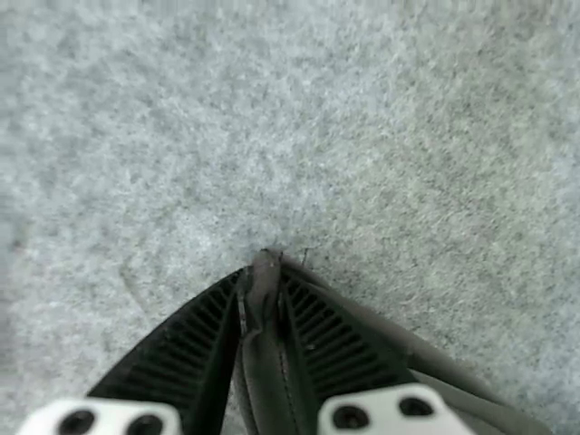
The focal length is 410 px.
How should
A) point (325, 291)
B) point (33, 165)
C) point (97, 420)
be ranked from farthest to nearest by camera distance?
point (325, 291) → point (33, 165) → point (97, 420)

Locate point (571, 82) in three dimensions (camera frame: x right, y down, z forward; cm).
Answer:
(8.9, -4.0, 12.5)

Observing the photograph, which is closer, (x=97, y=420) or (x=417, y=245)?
(x=97, y=420)

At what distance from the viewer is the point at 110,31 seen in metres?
0.102

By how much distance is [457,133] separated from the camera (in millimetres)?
124

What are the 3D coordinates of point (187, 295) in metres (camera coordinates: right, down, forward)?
(-0.028, 0.025, 0.124)

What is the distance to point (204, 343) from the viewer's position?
0.094 meters

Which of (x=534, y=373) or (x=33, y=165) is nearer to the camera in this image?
(x=33, y=165)

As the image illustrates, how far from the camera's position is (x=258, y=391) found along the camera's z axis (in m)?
0.126

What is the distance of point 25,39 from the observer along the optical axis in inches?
3.94

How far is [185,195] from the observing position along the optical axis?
0.116m

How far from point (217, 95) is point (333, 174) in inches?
1.57

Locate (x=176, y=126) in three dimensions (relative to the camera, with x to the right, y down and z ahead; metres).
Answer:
(-0.028, -0.023, 0.111)

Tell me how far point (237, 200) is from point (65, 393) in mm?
79

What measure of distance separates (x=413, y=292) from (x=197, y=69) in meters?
0.096

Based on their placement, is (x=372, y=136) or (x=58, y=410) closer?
(x=58, y=410)

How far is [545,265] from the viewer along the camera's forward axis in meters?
0.141

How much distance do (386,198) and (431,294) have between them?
0.038m

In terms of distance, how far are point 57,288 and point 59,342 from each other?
0.017 metres

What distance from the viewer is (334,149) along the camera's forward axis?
11.9cm

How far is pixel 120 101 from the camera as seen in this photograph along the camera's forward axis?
107mm

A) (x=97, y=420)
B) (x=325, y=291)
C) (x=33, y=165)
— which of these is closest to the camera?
(x=97, y=420)
